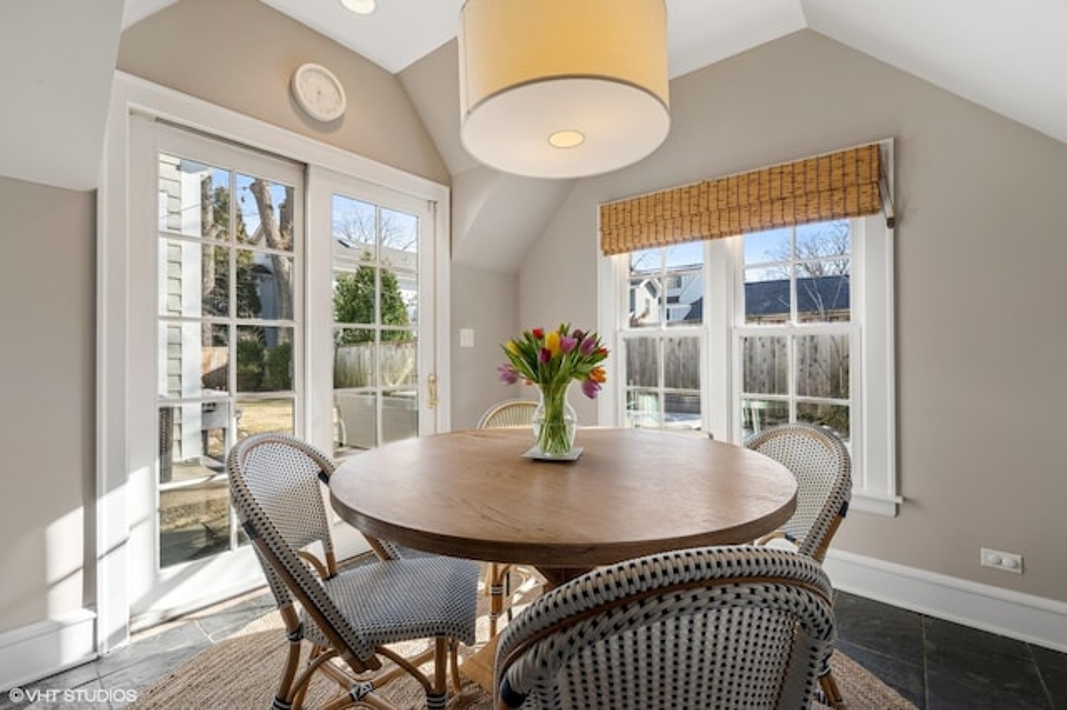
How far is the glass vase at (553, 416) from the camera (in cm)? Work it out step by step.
Opposite edges: (554, 384), (554, 458)
Physical span ~ 23.0 cm
Span in pixels = 458 - 384 = 74 px
Focal length ~ 510 px
Depth = focal length * physical span / span in pixels = 510 * 23.0 / 74 = 158.5 cm
